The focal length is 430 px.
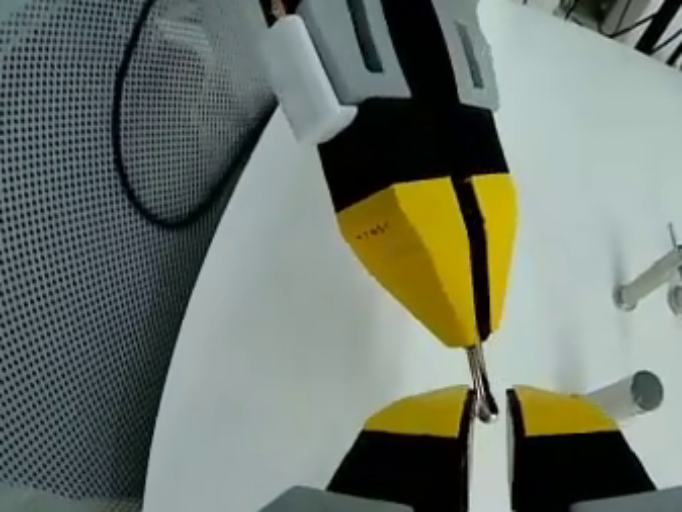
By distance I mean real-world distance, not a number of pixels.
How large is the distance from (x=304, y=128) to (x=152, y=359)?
0.19m

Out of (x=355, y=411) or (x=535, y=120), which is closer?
(x=355, y=411)

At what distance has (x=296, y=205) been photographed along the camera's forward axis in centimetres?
25.1

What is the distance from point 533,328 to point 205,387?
7.01 inches

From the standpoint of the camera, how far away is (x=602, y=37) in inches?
15.88

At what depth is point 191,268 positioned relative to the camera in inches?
10.14

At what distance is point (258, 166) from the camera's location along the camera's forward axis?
26.2 centimetres

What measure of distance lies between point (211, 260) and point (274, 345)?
0.190 ft

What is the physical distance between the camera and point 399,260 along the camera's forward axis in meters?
0.11

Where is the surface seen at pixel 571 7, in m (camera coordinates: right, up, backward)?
(1.212, 1.388, -1.829)

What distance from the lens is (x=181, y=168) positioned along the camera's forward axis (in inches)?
9.48

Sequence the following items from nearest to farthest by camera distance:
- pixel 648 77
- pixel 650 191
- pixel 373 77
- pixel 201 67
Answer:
pixel 373 77 → pixel 201 67 → pixel 650 191 → pixel 648 77

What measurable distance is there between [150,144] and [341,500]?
0.21 meters

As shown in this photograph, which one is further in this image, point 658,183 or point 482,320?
point 658,183

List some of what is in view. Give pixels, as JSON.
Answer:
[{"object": "held cotter pin", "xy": [482, 383]}]

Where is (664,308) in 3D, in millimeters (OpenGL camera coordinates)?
(215, -44, -231)

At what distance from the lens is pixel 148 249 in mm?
225

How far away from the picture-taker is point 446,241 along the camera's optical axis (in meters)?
0.10
